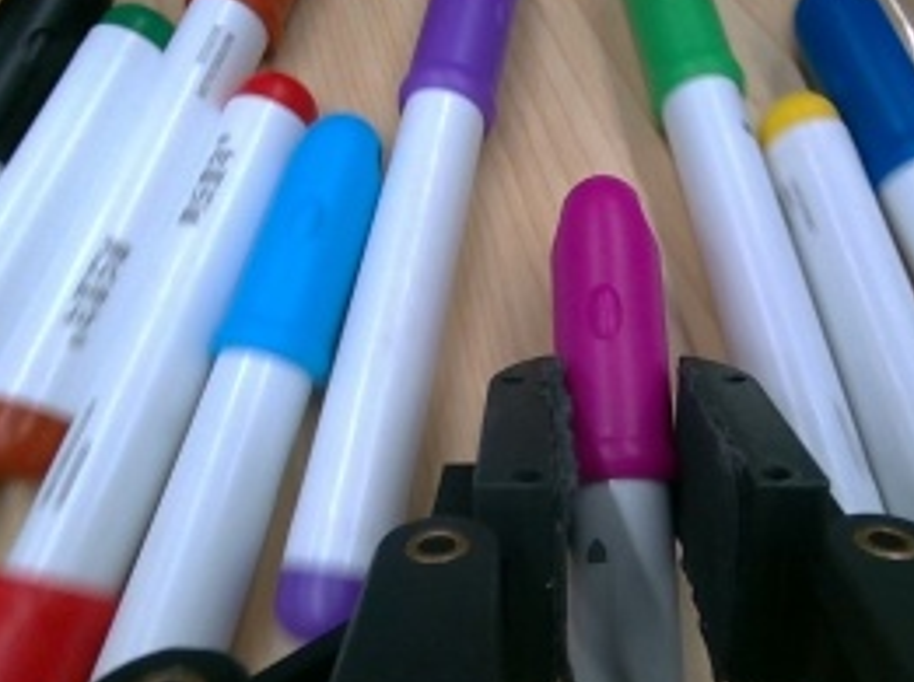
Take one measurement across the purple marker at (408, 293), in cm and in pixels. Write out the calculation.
Real size ≈ 1.3 cm
Opposite edges: (360, 281), (445, 302)
Size in pixels = √((445 - 360)² + (302 - 281)²) = 88 px
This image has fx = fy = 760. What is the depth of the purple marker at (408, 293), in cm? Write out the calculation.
Distance = focal length · real size / size in pixels = 760 · 1.3 / 88 = 11.2 cm
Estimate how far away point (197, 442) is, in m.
0.105
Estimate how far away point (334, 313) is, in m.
0.115
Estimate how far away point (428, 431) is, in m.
0.120
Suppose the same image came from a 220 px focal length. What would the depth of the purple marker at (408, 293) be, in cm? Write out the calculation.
Distance = focal length · real size / size in pixels = 220 · 1.3 / 88 = 3.2 cm
